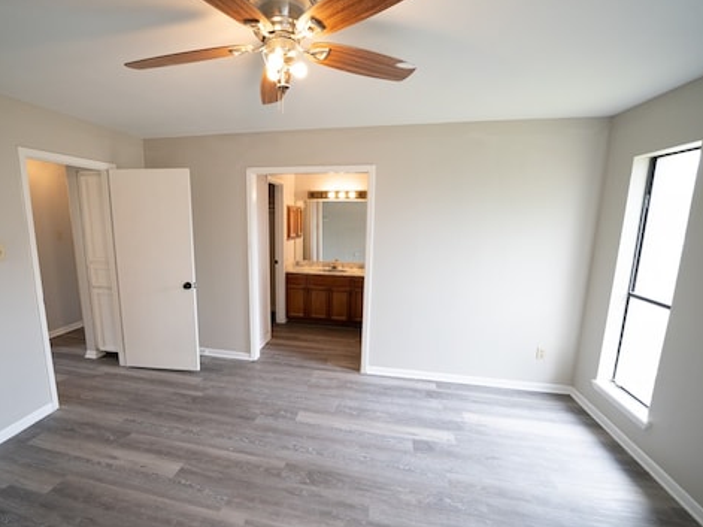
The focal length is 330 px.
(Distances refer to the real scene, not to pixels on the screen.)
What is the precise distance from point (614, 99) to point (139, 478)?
391 cm

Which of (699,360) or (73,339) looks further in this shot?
(73,339)

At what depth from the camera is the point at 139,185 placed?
2.85 m

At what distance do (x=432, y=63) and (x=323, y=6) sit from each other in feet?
3.15

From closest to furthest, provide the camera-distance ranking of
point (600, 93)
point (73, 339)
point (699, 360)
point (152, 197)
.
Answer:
point (699, 360) → point (600, 93) → point (152, 197) → point (73, 339)

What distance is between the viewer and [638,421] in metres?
2.39

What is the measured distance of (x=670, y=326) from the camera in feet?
7.28

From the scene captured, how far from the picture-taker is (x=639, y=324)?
2.66m

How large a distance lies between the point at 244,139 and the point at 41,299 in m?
2.20

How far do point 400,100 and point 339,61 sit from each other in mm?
1104

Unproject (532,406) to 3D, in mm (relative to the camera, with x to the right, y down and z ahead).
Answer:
(1462, 1209, 2935)

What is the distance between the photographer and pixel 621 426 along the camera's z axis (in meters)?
2.55

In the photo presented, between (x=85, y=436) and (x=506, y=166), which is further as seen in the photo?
(x=506, y=166)

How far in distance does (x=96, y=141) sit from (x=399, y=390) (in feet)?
11.7

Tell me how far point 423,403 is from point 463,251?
1374 mm

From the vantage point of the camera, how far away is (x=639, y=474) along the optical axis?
226 centimetres

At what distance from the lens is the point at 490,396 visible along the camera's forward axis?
3.05 meters

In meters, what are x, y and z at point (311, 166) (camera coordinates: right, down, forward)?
(-0.42, -0.92, 3.14)

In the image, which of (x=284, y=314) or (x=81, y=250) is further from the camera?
(x=284, y=314)

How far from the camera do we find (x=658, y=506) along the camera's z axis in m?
2.01

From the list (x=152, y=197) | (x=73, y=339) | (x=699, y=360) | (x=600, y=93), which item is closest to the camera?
(x=699, y=360)

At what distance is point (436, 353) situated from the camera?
325 cm

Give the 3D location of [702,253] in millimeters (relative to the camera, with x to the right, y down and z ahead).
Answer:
(1857, -46, 2072)
